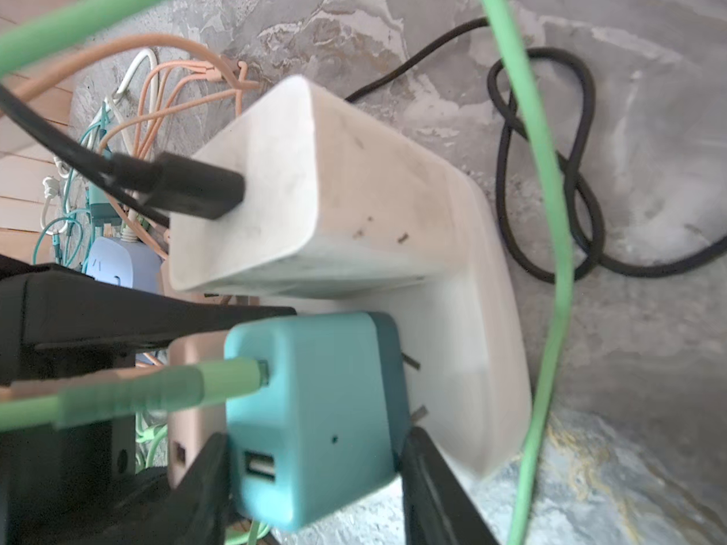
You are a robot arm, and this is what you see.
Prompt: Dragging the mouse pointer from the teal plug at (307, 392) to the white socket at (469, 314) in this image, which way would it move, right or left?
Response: Right

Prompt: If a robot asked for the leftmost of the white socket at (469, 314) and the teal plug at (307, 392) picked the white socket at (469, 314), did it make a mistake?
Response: Yes

